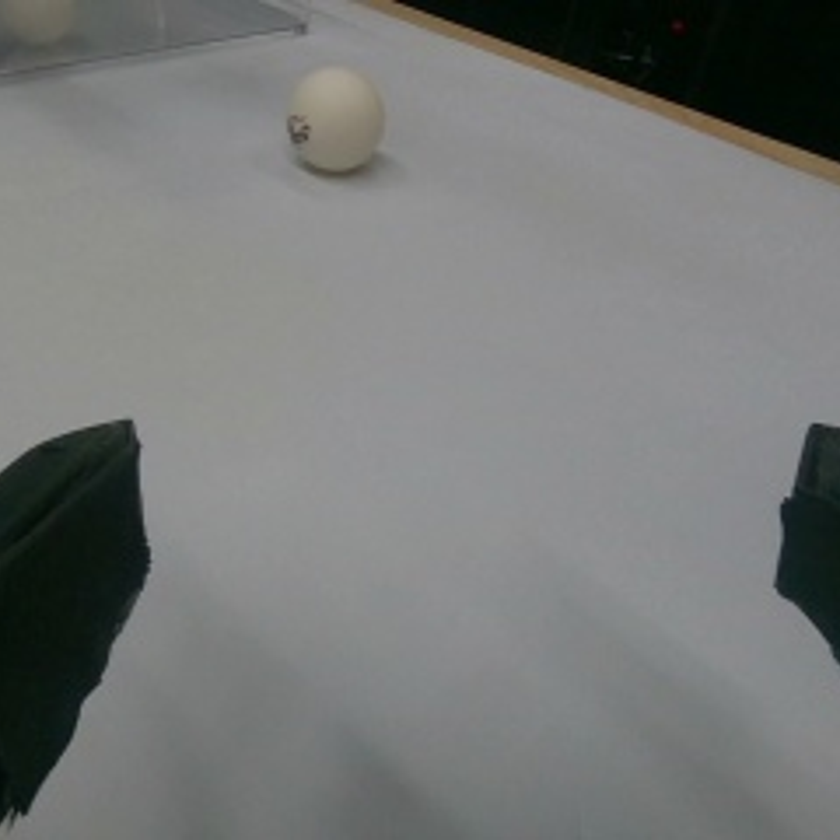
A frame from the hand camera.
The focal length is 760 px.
1. How broad is the white ping-pong ball seen at (337, 117)?
Roughly 3.8 cm
2. If I'm looking through this camera, how far away is the white ping-pong ball seen at (337, 117)?
Roughly 29.6 cm
